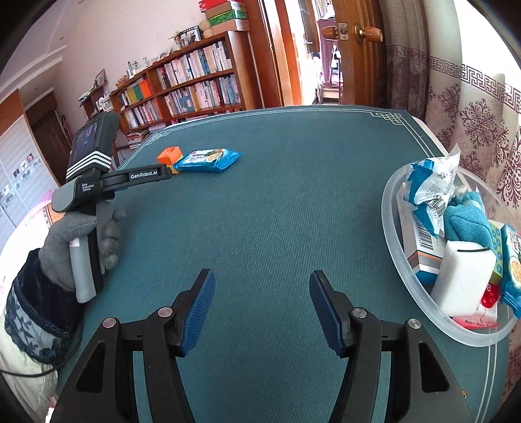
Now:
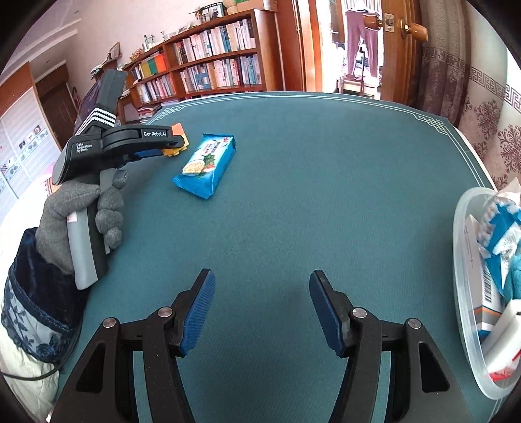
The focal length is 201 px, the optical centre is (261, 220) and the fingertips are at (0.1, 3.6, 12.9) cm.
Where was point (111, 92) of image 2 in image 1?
[108, 136]
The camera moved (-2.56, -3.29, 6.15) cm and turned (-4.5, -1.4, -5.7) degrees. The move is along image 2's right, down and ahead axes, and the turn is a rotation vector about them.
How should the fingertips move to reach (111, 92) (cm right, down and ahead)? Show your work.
Same point in image 1: (108, 136)
Lens distortion: too large to triangulate
Depth: about 12.6 cm
Right of the camera: about -14.8 cm
Down from the camera: about -12.7 cm
From the fingertips = (right, down, depth) - fingertips = (-14.8, -12.7, 12.6) - (0.1, 3.6, 12.9) = (-14.9, -16.3, -0.3) cm
Between the fingers? no
